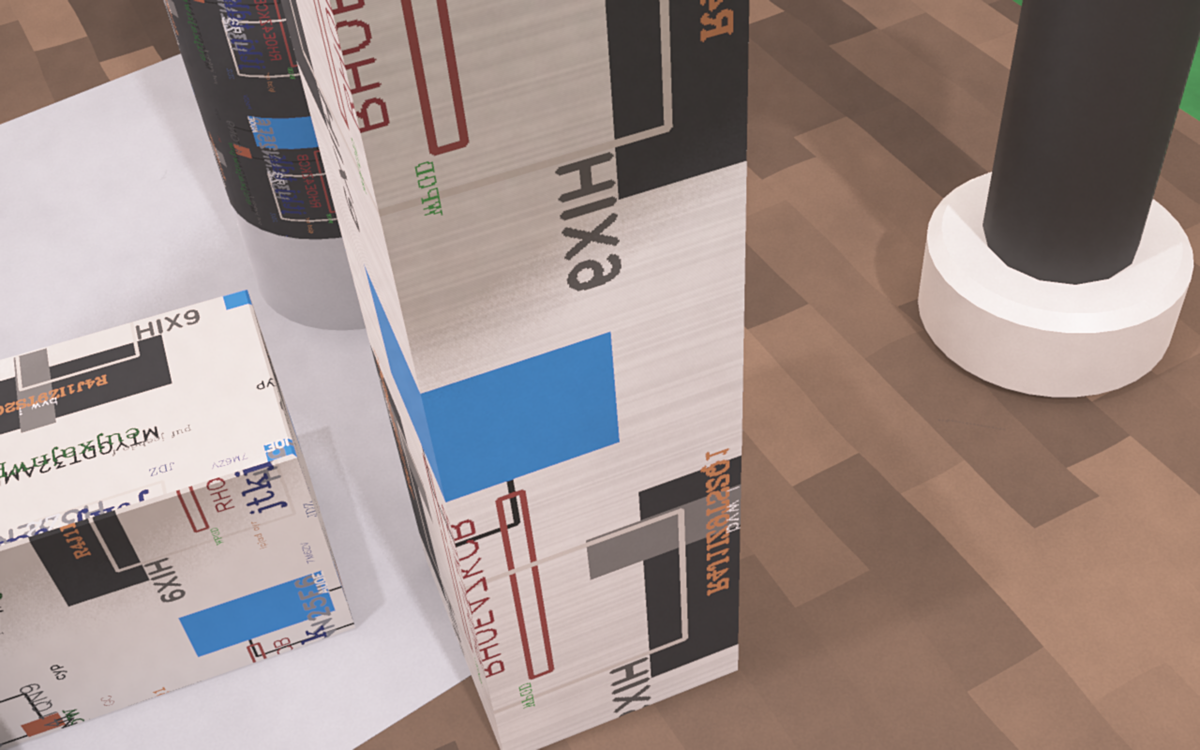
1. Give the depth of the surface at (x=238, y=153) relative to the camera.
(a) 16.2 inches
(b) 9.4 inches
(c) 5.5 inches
(a) 16.2 inches
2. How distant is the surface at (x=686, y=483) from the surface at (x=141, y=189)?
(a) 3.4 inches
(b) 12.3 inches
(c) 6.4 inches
(b) 12.3 inches
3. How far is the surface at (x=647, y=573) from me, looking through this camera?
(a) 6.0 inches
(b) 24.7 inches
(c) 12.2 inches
(c) 12.2 inches
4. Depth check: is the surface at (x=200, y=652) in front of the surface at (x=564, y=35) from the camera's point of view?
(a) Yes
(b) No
(b) No
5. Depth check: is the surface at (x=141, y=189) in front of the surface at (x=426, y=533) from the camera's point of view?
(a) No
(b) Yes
(a) No
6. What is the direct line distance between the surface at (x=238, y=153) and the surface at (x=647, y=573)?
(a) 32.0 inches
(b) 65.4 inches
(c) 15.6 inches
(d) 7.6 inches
(d) 7.6 inches
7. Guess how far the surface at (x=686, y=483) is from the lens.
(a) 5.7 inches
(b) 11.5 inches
(b) 11.5 inches
